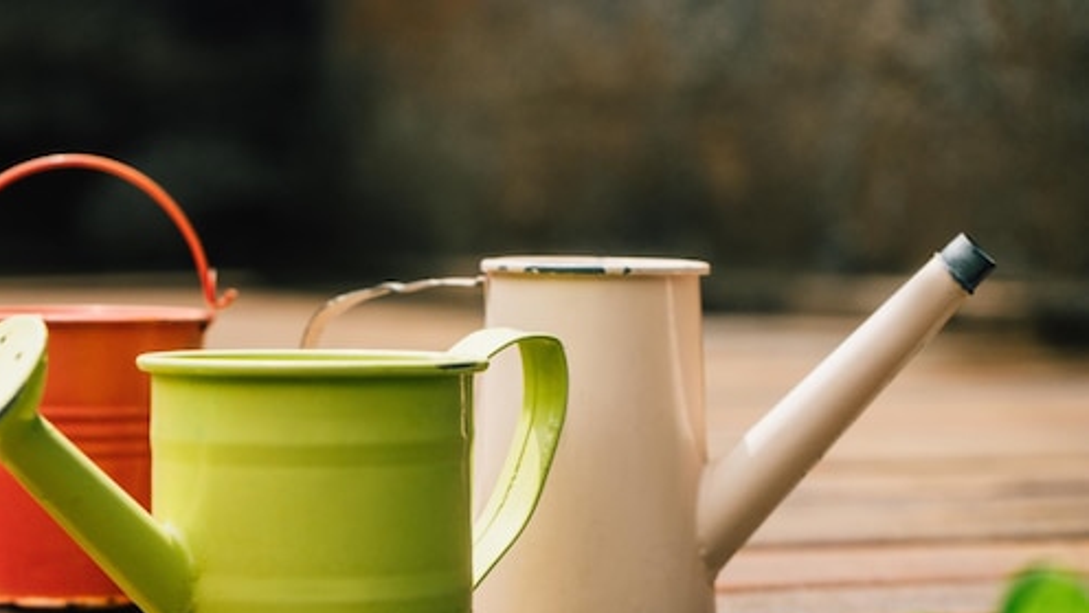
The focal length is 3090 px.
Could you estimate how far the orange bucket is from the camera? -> 37.5 in
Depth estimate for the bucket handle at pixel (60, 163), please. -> 38.1 in
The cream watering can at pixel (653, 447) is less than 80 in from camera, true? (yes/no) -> Yes
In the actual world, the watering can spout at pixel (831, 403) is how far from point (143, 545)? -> 8.7 in
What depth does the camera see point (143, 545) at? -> 31.1 in
